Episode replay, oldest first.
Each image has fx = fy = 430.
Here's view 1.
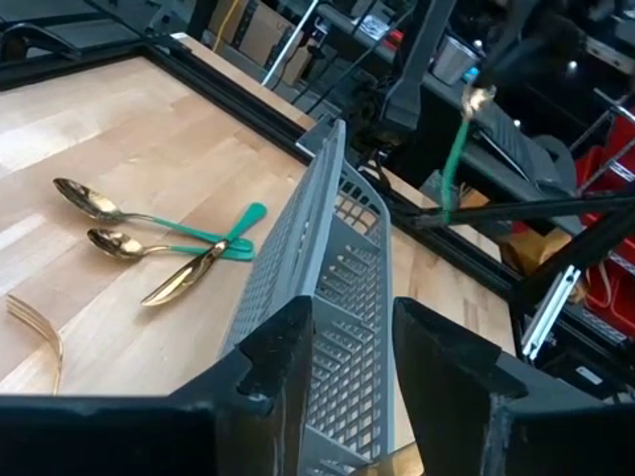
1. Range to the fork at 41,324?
Looks like 11.9 in.
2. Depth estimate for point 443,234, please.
Approximately 28.6 in.
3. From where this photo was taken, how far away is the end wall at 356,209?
Close to 16.7 in.
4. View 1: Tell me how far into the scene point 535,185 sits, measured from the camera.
That's 41.4 in.
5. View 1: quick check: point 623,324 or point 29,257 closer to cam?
Pretty sure it's point 29,257.
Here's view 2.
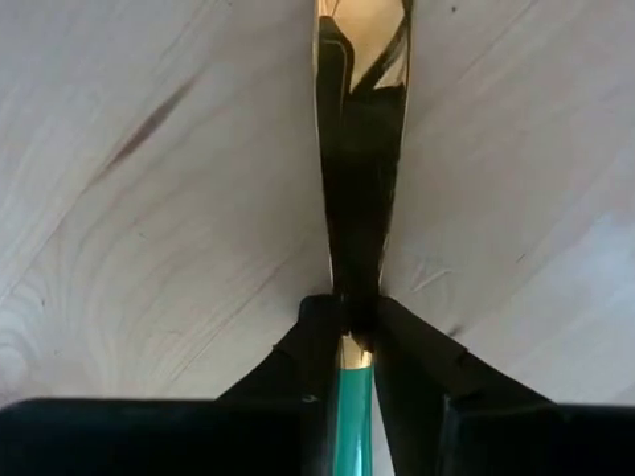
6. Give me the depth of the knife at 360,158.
About 3.2 in.
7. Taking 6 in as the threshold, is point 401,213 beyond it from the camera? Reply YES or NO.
NO
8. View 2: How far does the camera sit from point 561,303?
That's 3.8 in.
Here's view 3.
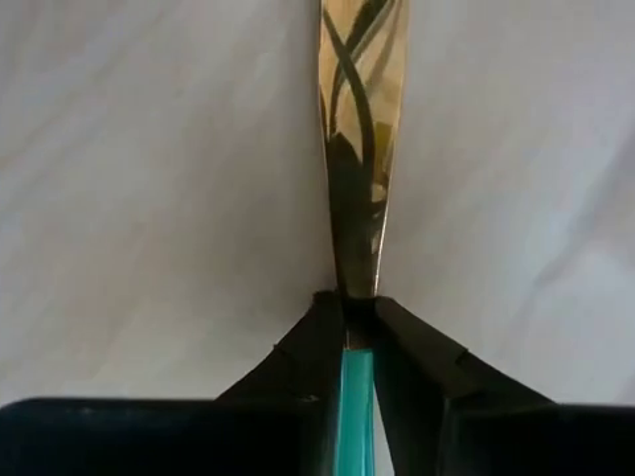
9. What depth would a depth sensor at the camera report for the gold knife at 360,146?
3.9 in, roughly.
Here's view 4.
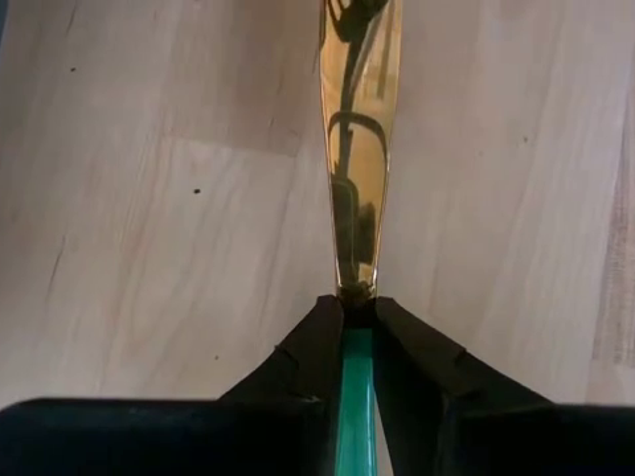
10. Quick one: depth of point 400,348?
It's 3.0 in away.
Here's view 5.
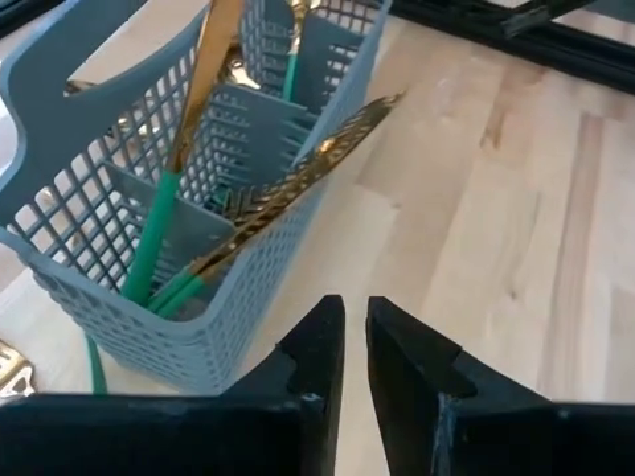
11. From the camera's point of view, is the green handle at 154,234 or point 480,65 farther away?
I'd go with point 480,65.
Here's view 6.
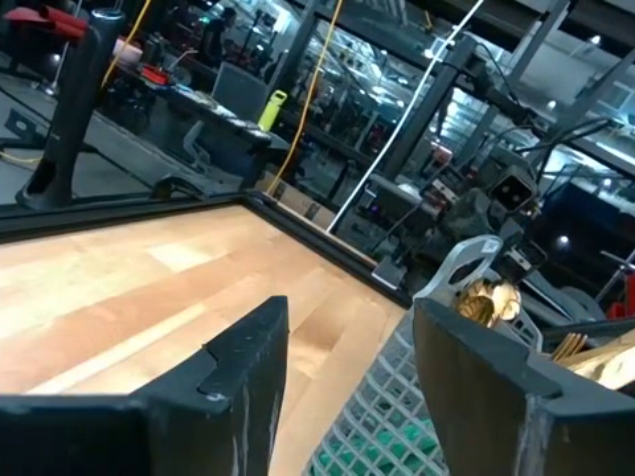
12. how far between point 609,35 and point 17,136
I get 152.7 in.
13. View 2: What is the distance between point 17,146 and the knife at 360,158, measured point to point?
About 2.6 in.
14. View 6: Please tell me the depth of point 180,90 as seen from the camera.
It's 85.7 in away.
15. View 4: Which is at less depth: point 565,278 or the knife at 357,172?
the knife at 357,172
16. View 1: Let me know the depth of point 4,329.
It's 11.4 in away.
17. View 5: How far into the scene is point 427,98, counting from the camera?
It's about 19.5 in away.
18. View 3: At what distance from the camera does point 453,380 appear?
Its depth is about 2.5 in.
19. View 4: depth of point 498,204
Point 498,204 sits about 5.1 in away.
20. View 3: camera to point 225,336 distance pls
Roughly 4.2 in from the viewpoint.
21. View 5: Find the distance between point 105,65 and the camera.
It's roughly 18.2 in from the lens.
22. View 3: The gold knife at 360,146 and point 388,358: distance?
They're about 1.9 in apart.
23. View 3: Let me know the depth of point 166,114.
About 3.7 in from the camera.
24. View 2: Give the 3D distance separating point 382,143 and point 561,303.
Somewhere around 2.2 in.
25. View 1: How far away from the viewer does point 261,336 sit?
3.1 in, roughly.
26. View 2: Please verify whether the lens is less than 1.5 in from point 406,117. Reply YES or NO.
NO
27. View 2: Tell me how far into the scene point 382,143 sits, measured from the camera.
I'd say 3.2 in.
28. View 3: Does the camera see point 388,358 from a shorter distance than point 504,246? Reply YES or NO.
YES
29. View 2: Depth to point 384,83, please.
About 3.1 in.
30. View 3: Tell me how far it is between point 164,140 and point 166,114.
approx 0.2 in
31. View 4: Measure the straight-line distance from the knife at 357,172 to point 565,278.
The distance is about 3.0 in.
